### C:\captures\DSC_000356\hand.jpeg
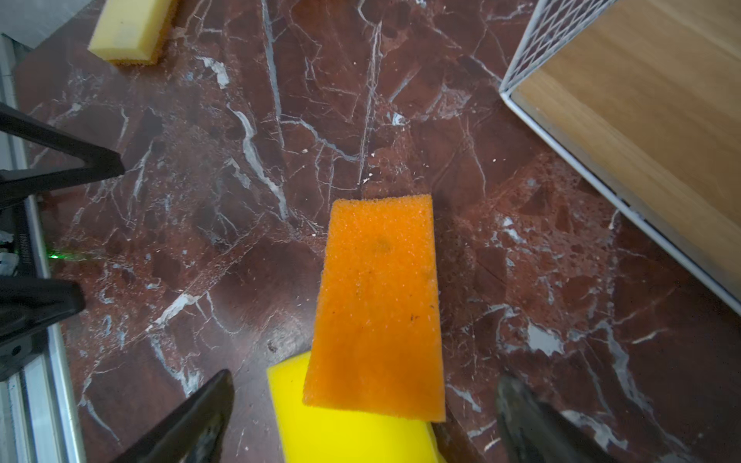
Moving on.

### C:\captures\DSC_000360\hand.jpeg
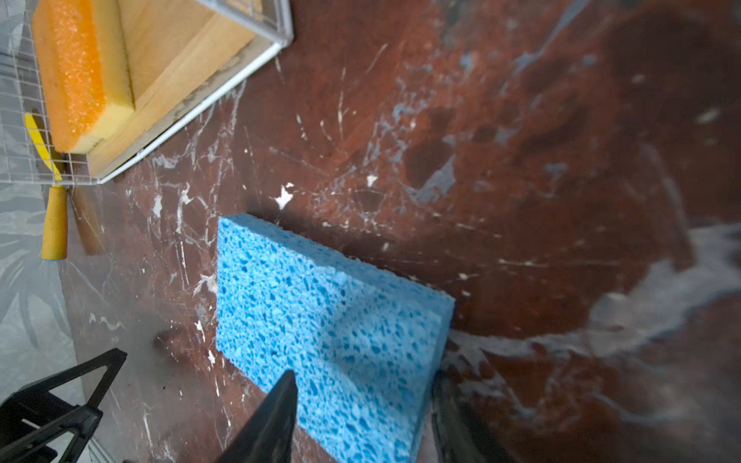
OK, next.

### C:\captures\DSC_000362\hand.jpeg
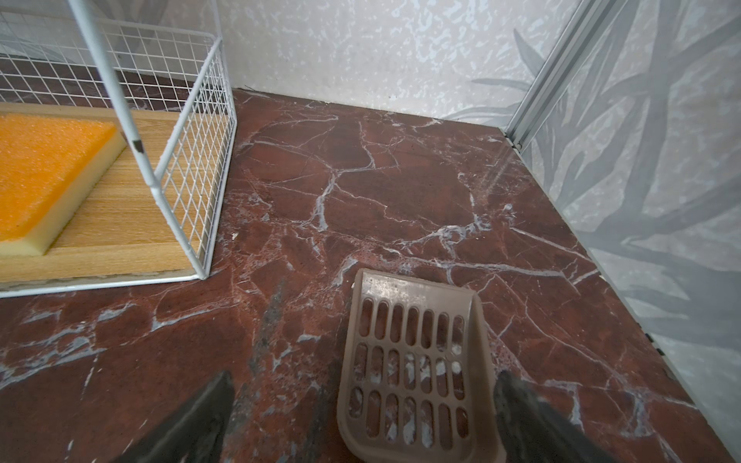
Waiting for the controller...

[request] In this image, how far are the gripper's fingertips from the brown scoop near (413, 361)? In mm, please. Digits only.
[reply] 89
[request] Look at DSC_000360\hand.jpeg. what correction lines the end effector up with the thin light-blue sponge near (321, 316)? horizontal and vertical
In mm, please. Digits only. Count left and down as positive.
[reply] [+14, -14]
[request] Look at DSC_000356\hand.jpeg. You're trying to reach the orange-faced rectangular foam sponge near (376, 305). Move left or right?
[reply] right
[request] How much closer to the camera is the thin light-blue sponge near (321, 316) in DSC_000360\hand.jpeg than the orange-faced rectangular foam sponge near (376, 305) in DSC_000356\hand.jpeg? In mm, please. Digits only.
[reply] 41
